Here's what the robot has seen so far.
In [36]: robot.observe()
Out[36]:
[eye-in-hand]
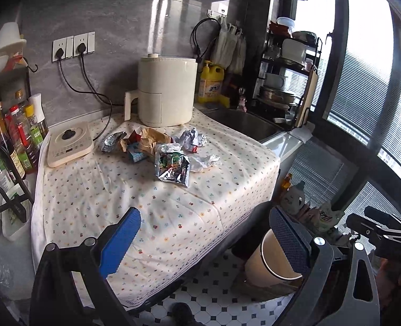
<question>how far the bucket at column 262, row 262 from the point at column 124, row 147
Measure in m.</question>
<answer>~0.563 m</answer>
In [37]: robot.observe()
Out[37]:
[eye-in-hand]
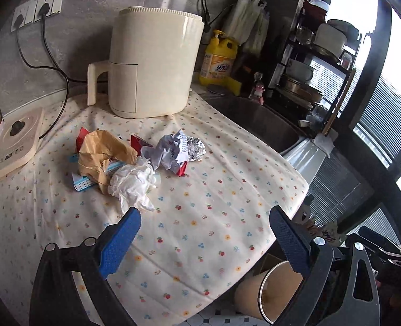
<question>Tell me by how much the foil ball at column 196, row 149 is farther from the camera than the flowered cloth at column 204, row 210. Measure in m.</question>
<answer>~0.051 m</answer>
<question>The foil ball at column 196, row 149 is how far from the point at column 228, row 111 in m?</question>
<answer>~0.437 m</answer>
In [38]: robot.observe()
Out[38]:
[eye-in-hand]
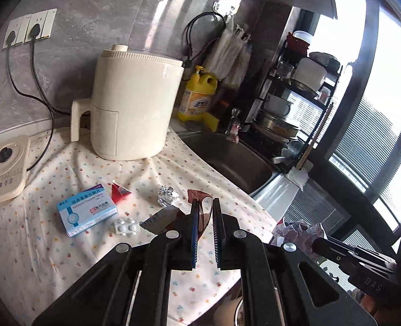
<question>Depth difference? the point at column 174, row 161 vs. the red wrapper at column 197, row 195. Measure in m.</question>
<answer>~0.302 m</answer>
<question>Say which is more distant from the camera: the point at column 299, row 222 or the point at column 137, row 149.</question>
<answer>The point at column 137, row 149</answer>
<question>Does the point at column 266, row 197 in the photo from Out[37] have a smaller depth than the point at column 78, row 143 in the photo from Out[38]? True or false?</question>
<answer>True</answer>
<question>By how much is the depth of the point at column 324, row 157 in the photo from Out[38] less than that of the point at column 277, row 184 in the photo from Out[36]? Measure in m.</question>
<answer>0.206 m</answer>
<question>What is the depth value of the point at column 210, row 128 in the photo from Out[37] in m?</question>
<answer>~0.378 m</answer>
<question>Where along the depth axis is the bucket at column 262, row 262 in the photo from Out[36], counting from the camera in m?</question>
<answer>~0.450 m</answer>
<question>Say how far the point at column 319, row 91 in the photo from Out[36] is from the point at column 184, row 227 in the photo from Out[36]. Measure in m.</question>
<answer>~0.974 m</answer>
